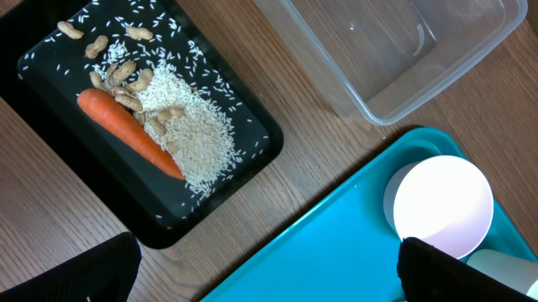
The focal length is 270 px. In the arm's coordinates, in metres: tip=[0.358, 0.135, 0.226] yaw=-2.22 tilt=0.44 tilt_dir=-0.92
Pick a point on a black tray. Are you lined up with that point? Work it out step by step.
Black tray: at (135, 190)
Where the gripper would land: (244, 173)
Error right in the image ≈ -0.123 m
Error up in the image ≈ -0.020 m
Image right, in the arm's axes = (cos(yaw), sin(yaw)) = (cos(-2.22), sin(-2.22)) = (-0.605, -0.797)
Image up, in the arm's axes = (-sin(yaw), cos(yaw)) = (0.797, -0.605)
Move = error right · image right + error up · image up = -0.123 · (-0.605, -0.797) + (-0.020) · (0.797, -0.605) = (0.058, 0.110) m
Goal = tip + move = (0.358, 0.135) + (0.058, 0.110) = (0.416, 0.245) m
Distance to move = √(0.058² + 0.110²) = 0.124 m
Lined up (within 0.02 m)? 0.124 ≥ 0.02, so no
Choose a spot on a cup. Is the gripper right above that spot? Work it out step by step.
Cup: at (438, 197)
Where the gripper would land: (244, 173)
Error right in the image ≈ 0.236 m
Error up in the image ≈ -0.028 m
Image right, in the arm's axes = (cos(yaw), sin(yaw)) = (cos(-2.22), sin(-2.22)) = (-0.605, -0.797)
Image up, in the arm's axes = (-sin(yaw), cos(yaw)) = (0.797, -0.605)
Move = error right · image right + error up · image up = 0.236 · (-0.605, -0.797) + (-0.028) · (0.797, -0.605) = (-0.165, -0.171) m
Goal = tip + move = (0.358, 0.135) + (-0.165, -0.171) = (0.193, -0.036) m
Distance to move = √((-0.165)² + (-0.171)²) = 0.238 m
Lined up (within 0.02 m)? 0.238 ≥ 0.02, so no
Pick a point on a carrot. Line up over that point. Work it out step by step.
Carrot: at (105, 111)
Where the gripper would land: (244, 173)
Error right in the image ≈ -0.144 m
Error up in the image ≈ 0.066 m
Image right, in the arm's axes = (cos(yaw), sin(yaw)) = (cos(-2.22), sin(-2.22)) = (-0.605, -0.797)
Image up, in the arm's axes = (-sin(yaw), cos(yaw)) = (0.797, -0.605)
Move = error right · image right + error up · image up = -0.144 · (-0.605, -0.797) + 0.066 · (0.797, -0.605) = (0.140, 0.075) m
Goal = tip + move = (0.358, 0.135) + (0.140, 0.075) = (0.498, 0.210) m
Distance to move = √(0.140² + 0.075²) = 0.159 m
Lined up before moving (within 0.02 m)? 0.159 ≥ 0.02, so no
